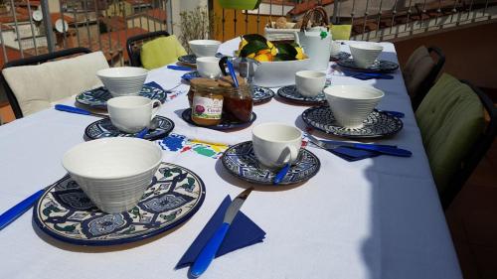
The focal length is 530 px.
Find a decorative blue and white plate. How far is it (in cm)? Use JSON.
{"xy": [122, 226], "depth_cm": 79.3}
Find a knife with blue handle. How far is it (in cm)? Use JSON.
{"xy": [362, 146], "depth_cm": 112.7}
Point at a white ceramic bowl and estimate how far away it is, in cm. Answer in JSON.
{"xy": [113, 170], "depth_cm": 89.3}
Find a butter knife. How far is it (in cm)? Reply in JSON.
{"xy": [218, 236], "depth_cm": 79.0}
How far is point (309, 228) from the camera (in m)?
0.844
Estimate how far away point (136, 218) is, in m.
0.814
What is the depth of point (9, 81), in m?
1.400
